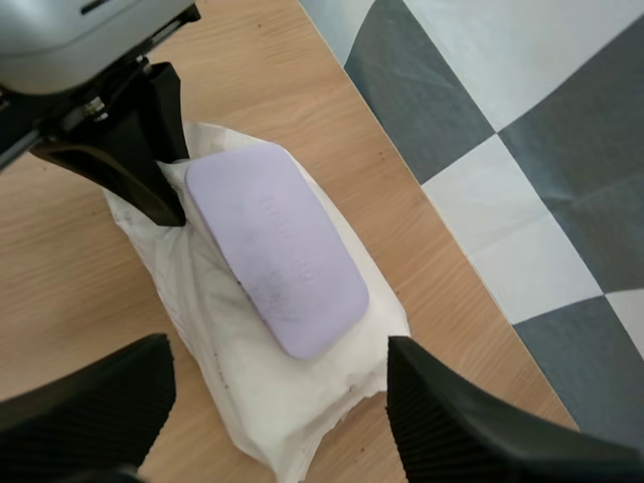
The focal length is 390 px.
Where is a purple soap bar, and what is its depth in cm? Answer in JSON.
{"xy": [277, 253], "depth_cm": 20.2}
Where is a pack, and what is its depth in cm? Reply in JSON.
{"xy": [303, 404], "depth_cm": 19.3}
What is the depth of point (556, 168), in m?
0.30
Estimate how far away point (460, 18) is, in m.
0.31
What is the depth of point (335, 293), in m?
0.21
